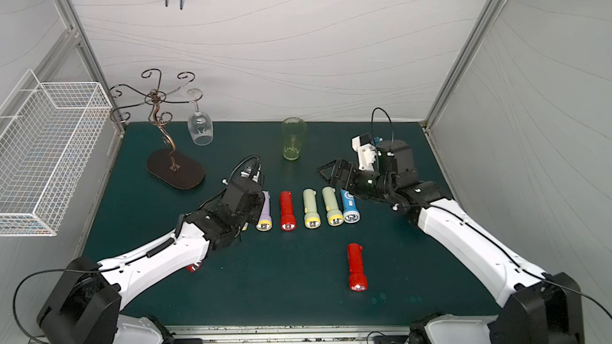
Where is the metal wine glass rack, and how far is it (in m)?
(156, 99), 0.864 m
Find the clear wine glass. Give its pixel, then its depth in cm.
(201, 125), 91.5 cm
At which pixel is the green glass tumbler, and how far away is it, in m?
(292, 128), 1.060 m
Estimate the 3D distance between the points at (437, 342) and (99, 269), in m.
0.628
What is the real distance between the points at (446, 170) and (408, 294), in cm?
52.0
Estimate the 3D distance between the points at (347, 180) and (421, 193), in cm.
16.2
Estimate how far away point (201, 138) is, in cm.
97.7
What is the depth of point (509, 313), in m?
0.426
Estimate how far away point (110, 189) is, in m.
1.053
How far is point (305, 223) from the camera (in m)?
0.951
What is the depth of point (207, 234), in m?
0.580
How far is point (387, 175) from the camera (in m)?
0.640
